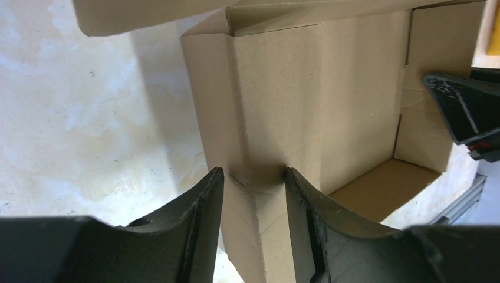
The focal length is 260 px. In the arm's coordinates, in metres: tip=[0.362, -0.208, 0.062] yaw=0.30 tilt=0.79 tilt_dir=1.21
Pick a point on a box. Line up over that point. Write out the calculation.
Box: at (315, 103)
Spot straight below the gripper: (254, 174)
Error right in the picture ≈ 0.037 m
Error up in the picture ≈ 0.040 m
Picture right, in the arm's axes = (cos(yaw), sin(yaw)) = (cos(0.30), sin(0.30)) = (0.955, 0.296)
Picture up, in the arm's axes = (-sin(yaw), cos(yaw)) = (-0.296, 0.955)
Move = error right × picture right + error up × picture up = 0.037 × (0.955, 0.296) + 0.040 × (-0.296, 0.955) = (0.023, 0.049) m
Goal = tip + move = (0.362, -0.208) + (0.023, 0.049) = (0.385, -0.159) m
Distance to move = √(0.023² + 0.049²) = 0.054 m
Already lined up (within 0.02 m)? 0.054 ≥ 0.02, so no
